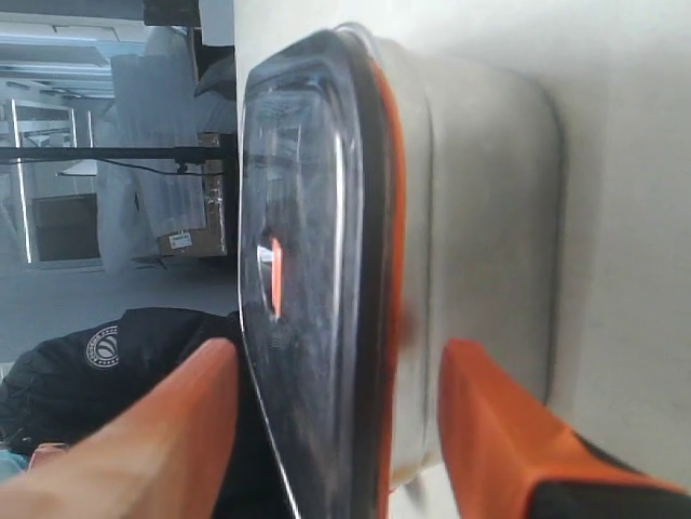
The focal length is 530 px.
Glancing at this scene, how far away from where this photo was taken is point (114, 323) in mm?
804

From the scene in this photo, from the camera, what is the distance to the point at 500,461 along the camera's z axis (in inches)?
3.24

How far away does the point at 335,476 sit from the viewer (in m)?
0.135

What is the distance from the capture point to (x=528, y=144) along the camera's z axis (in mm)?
156

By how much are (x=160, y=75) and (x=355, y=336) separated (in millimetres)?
1990

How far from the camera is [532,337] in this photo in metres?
0.169

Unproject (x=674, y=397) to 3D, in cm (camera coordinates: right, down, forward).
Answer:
(8.0, 3.9, 13.0)

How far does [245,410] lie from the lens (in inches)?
28.96

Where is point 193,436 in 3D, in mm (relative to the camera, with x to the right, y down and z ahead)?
(-25, 33, 89)

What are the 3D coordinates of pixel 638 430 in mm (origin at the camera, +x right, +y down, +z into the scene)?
(77, 51, 140)

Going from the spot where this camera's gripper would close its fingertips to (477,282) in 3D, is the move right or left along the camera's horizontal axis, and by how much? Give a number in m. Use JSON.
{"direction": "right", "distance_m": 0.039}

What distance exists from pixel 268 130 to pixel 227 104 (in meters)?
1.822

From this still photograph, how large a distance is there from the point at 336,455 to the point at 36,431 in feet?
2.303

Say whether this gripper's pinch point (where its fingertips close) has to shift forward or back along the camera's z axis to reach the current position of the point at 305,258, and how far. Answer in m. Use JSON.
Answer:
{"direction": "forward", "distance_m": 0.035}

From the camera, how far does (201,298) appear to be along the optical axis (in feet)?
5.658

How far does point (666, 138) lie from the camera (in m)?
0.129

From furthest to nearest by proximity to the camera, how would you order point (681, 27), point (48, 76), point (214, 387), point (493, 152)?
point (48, 76)
point (493, 152)
point (681, 27)
point (214, 387)

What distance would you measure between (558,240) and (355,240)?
3.02 inches

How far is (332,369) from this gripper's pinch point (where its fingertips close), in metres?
0.014

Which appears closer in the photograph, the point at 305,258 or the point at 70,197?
the point at 305,258

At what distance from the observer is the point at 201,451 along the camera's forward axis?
0.306 feet

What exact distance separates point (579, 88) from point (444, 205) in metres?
0.054

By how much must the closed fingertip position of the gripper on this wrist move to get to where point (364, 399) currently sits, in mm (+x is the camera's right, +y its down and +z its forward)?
(5, 6, 4)

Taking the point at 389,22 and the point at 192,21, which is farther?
the point at 192,21

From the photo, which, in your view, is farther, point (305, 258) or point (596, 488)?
point (305, 258)

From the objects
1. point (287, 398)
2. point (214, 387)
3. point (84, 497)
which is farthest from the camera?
point (287, 398)

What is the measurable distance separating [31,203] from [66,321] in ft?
2.833
